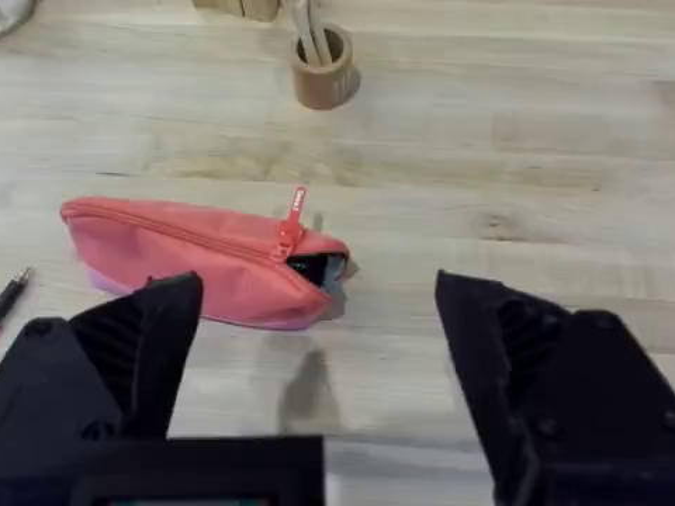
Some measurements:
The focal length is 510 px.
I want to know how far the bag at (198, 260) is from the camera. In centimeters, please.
38.3 cm
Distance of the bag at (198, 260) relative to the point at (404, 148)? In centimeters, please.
23.0 cm
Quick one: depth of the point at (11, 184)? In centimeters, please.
48.6 cm
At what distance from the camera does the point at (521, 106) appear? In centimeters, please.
51.3 cm
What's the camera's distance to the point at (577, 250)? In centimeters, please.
46.4 cm
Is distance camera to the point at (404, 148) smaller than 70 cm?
yes
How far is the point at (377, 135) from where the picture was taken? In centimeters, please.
50.3 cm
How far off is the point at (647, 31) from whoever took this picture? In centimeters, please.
54.1 cm
